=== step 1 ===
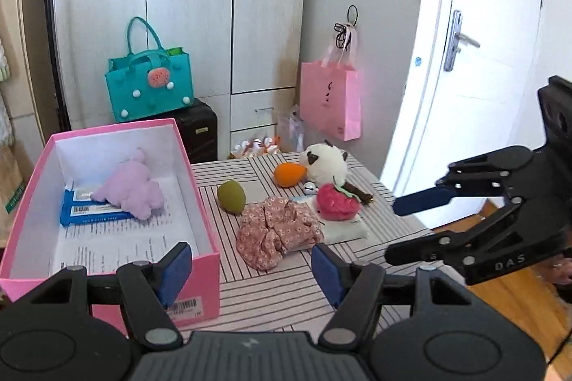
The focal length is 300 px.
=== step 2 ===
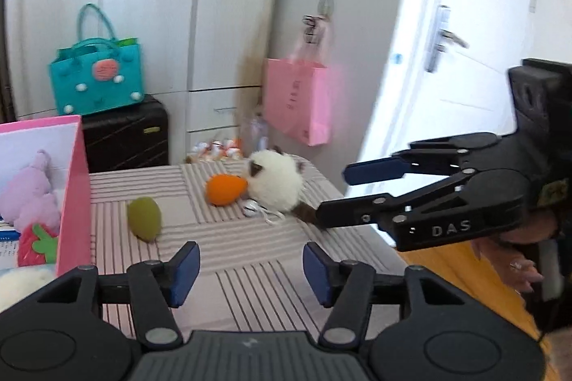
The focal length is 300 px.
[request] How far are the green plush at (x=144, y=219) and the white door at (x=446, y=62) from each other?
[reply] 37.1 inches
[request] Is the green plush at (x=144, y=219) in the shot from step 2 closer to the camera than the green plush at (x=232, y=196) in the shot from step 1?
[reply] yes
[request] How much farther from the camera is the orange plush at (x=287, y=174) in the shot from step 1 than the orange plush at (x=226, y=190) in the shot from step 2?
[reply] 4.2 inches
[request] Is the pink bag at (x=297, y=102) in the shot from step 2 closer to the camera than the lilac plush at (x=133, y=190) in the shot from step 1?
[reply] no
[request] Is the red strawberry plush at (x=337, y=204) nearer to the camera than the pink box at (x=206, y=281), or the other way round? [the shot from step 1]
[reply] the pink box
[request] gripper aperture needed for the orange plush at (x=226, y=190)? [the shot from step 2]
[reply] 2.1 inches
